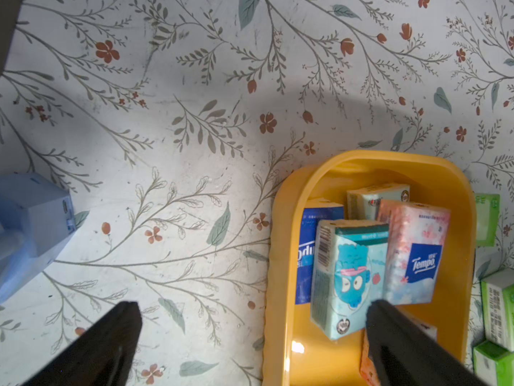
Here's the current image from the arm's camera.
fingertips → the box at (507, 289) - 0.347 m.
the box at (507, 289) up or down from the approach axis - Down.
